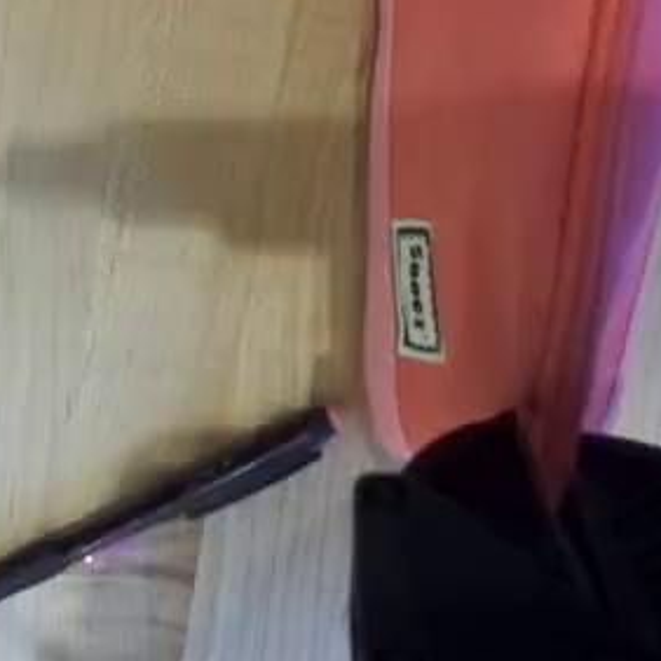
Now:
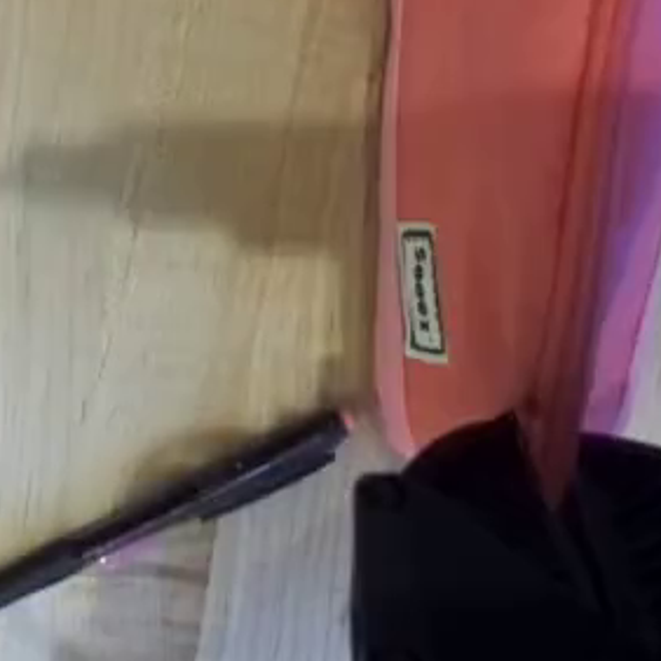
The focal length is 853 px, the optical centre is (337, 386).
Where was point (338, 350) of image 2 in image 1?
[327, 348]
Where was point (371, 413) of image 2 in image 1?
[361, 412]
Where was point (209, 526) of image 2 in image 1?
[196, 524]
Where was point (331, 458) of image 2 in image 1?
[317, 455]
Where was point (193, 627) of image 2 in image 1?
[180, 625]
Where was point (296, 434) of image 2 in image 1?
[283, 432]
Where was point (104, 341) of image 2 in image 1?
[89, 338]
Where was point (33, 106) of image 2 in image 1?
[17, 101]
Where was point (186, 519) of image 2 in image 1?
[172, 517]
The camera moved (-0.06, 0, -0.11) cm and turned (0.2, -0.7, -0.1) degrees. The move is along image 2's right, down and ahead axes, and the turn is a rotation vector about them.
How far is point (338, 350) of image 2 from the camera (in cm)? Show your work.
Same point in image 1: (327, 348)
Lens distortion: small
With the camera's turn undone = (327, 348) rotated by (-0.2, 0.7, 0.1) degrees = (337, 351)
Parallax in x = 337 - 338 = -1 px, too small to triangulate
Estimated depth ≈ 27.0 cm
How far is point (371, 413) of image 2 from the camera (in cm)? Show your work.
Same point in image 1: (361, 412)
Lens distortion: small
With the camera's turn undone = (361, 412) rotated by (-0.2, 0.7, 0.1) degrees = (371, 415)
Parallax in y = 415 - 413 = 2 px, too small to triangulate
Estimated depth ≈ 27.2 cm
